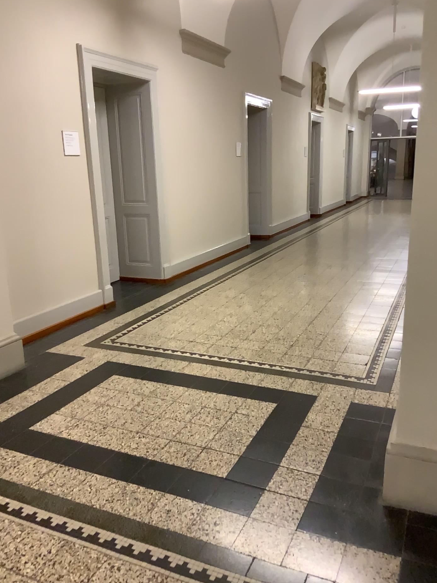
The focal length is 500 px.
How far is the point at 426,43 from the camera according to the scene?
1806mm

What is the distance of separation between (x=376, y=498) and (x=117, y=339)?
2630 millimetres

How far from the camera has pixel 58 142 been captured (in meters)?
4.46

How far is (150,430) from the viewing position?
2.80 meters

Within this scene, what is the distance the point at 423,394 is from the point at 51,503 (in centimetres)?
163

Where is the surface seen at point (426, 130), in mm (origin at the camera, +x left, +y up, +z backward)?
(-721, 557, -1746)

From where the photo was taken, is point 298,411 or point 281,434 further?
point 298,411

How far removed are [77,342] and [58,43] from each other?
8.53 feet

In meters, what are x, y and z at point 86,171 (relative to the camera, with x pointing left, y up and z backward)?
(1.27, 1.16, -4.87)

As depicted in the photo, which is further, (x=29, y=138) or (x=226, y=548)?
(x=29, y=138)

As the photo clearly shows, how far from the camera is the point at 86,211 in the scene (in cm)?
492

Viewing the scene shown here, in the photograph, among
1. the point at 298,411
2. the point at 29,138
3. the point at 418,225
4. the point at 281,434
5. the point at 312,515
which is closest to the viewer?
the point at 418,225

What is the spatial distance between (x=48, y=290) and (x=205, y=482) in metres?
2.76

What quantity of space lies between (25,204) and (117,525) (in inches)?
114

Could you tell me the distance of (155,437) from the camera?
8.93ft

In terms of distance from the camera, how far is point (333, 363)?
3.62m

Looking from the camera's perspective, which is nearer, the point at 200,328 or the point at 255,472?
the point at 255,472

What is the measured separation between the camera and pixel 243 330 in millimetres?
4396

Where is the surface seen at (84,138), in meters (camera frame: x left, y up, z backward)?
(1.27, 1.45, -4.78)

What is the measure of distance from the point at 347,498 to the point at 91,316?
11.1 feet

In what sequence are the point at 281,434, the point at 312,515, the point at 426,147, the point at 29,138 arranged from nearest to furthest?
the point at 426,147, the point at 312,515, the point at 281,434, the point at 29,138

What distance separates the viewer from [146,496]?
2233 millimetres

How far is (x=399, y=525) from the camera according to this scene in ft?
6.60
